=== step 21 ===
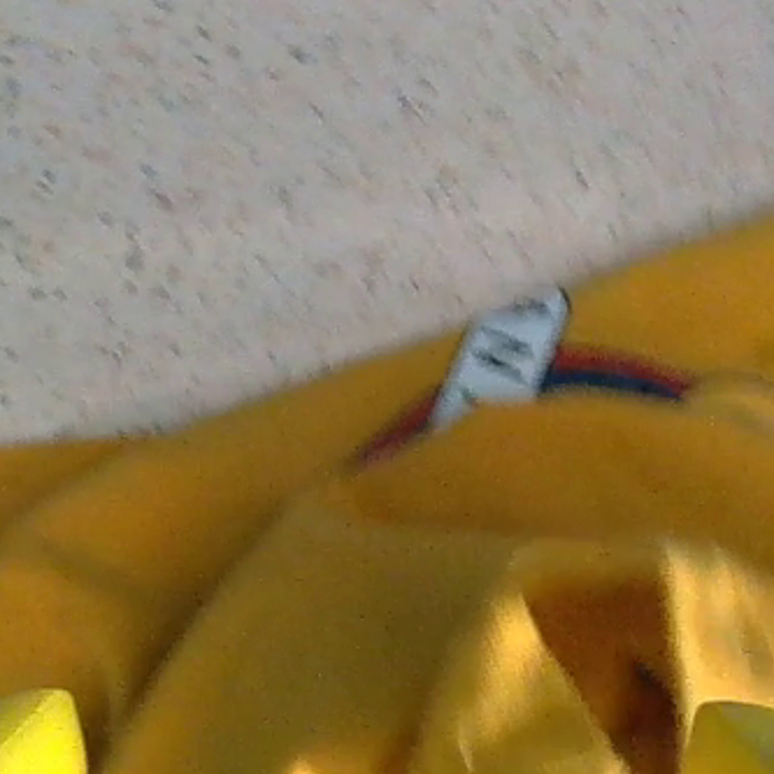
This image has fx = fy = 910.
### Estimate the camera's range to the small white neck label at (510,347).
0.204 m

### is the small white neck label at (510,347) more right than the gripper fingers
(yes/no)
Yes

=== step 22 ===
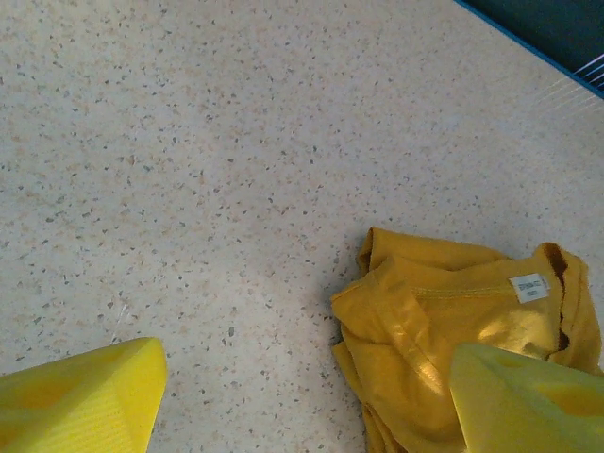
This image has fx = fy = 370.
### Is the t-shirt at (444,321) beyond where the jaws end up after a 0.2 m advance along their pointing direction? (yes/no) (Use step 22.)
No

